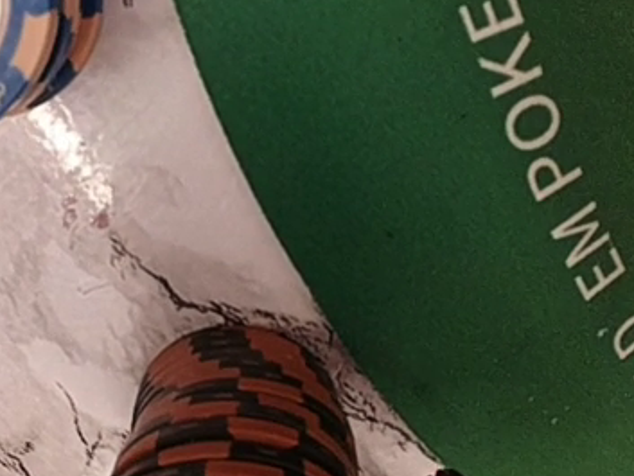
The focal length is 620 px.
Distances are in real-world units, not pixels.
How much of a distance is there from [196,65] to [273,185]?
0.02 m

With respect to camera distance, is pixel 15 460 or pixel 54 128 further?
pixel 15 460

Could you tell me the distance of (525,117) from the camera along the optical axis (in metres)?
0.10

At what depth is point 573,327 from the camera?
0.383 feet

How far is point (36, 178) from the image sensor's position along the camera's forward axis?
0.10 metres

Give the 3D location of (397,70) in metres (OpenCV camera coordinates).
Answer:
(0.013, -0.027, 0.097)

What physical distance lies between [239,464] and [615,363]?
8.6cm

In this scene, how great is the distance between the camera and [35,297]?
0.11 metres

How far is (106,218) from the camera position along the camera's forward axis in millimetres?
104

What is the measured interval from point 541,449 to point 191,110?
10.3 cm

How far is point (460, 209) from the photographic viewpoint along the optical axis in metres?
0.11

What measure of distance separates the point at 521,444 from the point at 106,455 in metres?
0.09

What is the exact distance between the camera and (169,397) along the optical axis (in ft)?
0.31

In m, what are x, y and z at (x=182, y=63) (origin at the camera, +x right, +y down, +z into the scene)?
(-0.022, -0.028, 0.096)

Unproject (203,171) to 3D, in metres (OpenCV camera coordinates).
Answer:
(-0.019, -0.011, 0.102)

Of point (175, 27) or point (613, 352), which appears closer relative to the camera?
point (175, 27)

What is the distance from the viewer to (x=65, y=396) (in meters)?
0.12

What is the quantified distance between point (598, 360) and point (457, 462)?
0.04 meters

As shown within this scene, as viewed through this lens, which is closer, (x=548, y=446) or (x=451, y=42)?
(x=451, y=42)

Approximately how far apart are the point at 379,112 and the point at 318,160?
1.3 cm

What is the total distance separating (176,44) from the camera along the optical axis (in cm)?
9.5
